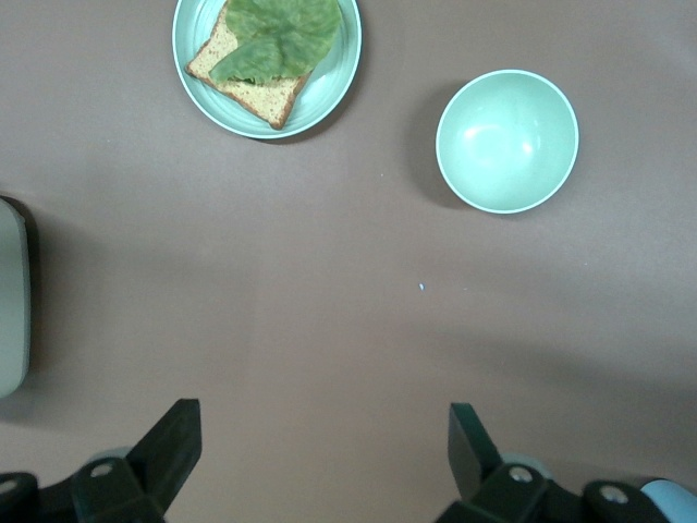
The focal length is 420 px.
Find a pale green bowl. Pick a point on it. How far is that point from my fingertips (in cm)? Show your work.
Where the fingertips would meet: at (325, 425), depth ~ 16.4 cm
Pale green bowl: at (506, 136), depth ~ 44.4 cm
Forward = object depth - fingertip depth = 44.4 - 16.4 = 28.0 cm
Right of the fingertips ~ 17.4 cm
Down from the fingertips ~ -19.9 cm
Distance = sqrt(forward**2 + right**2 + down**2) = sqrt(28.0**2 + 17.4**2 + (-19.9)**2) = 38.5 cm
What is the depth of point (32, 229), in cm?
50.5
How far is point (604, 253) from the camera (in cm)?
46.6
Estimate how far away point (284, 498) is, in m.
0.537
